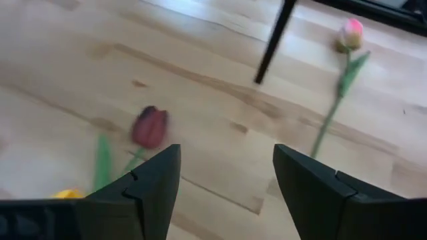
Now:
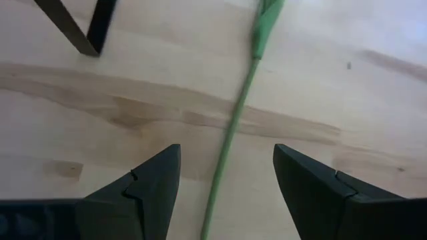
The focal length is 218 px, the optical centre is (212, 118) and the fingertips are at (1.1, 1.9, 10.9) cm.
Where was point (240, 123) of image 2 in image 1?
[330, 128]
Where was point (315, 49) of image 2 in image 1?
[378, 98]
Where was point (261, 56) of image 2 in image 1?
[344, 96]
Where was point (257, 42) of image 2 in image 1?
[341, 89]
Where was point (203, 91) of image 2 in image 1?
[309, 107]
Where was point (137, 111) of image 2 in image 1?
[275, 111]
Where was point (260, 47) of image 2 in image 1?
[343, 91]
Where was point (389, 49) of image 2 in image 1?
out of view
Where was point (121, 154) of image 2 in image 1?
[266, 129]
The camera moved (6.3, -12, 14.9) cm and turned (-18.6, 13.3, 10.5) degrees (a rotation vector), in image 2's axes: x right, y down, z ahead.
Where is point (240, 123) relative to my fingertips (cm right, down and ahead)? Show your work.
In image 1: (330, 128)
Lens distortion: small
With the camera's turn undone = (330, 128) rotated by (18.6, -13.3, -10.5) degrees = (269, 41)
Disparity in y = 41 - 123 = -82 px
Pixels from centre = 41 - 118 = -77 px
Depth = (focal length · move down - pixels from centre · move ahead) / disparity = (218 · (-12) - (-77) · 14.9) / (-82) = (-2616 - (-1147.3)) / (-82) = -1468.7 / (-82) = 17.9 cm
Right of the camera = (x - centre x) · depth / focal length = (240 - 212) · 17.9 / 218 = 2.3 cm
Down from the camera = (y - centre y) · depth / focal length = (123 - 118) · 17.9 / 218 = 0.4 cm
Offset = (right, down, depth) - fingertips = (2.3, 0.4, 17.9) - (1.1, 1.9, 10.9) = (1.2, -1.5, 7.0) cm
Between the fingers? no
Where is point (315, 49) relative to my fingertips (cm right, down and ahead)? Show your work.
In image 1: (378, 98)
Lens distortion: small
With the camera's turn undone = (378, 98) rotated by (18.6, -13.3, -10.5) degrees = (309, 4)
Disparity in y = 4 - 49 = -45 px
Pixels from centre = 4 - 118 = -114 px
Depth = (focal length · move down - pixels from centre · move ahead) / disparity = (218 · (-12) - (-114) · 14.9) / (-45) = (-2616 - (-1698.6)) / (-45) = -917.4 / (-45) = 20.4 cm
Right of the camera ≈ 9.8 cm
Down from the camera ≈ -6.5 cm
Offset = (right, down, depth) - fingertips = (9.8, -6.5, 20.4) - (1.1, 1.9, 10.9) = (8.7, -8.4, 9.5) cm
Between the fingers? no
